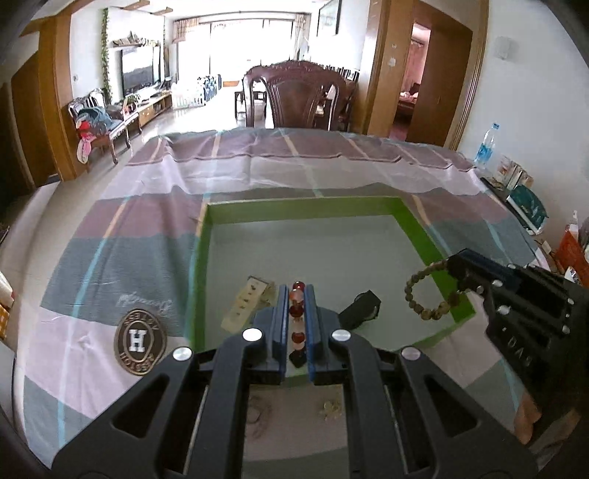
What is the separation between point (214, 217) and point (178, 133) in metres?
0.529

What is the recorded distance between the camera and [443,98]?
2.054 m

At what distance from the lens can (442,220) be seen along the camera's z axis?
399 millimetres

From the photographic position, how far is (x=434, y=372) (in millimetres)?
52

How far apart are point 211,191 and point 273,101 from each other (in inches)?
26.45

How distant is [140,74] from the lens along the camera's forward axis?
271.0 centimetres

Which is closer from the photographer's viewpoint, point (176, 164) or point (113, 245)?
point (113, 245)

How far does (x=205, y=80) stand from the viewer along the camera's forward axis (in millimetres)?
3643

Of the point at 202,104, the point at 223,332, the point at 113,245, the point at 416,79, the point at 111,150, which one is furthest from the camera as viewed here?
the point at 416,79

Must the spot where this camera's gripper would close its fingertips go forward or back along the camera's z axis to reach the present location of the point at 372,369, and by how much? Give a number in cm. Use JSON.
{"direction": "back", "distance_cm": 7.3}

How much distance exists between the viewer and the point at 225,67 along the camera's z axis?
4.068m

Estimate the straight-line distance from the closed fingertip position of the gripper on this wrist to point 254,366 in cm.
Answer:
6.6

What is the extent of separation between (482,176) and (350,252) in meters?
0.691

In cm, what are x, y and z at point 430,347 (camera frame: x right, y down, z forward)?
(16.9, 14.1, 21.9)

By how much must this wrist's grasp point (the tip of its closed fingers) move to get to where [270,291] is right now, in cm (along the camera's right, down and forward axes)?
(-2.4, 2.2, 8.5)

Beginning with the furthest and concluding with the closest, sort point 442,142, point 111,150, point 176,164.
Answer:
point 442,142 → point 111,150 → point 176,164

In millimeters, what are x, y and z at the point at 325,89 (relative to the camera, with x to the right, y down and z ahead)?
(134, -629, 843)

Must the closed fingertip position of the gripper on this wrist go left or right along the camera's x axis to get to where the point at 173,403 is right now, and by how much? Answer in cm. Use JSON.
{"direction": "left", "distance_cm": 3.2}

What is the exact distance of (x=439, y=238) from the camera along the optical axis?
36.7 centimetres

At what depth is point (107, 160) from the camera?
6.879ft

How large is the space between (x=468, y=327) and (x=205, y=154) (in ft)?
2.115

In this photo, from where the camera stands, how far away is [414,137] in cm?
280.7

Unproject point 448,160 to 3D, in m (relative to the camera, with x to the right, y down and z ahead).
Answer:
(0.578, -0.275, 0.676)

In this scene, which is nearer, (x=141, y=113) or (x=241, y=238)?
(x=241, y=238)

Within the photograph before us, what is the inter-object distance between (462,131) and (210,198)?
1.318m

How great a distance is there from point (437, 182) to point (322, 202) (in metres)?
0.432

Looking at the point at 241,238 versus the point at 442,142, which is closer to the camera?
the point at 241,238
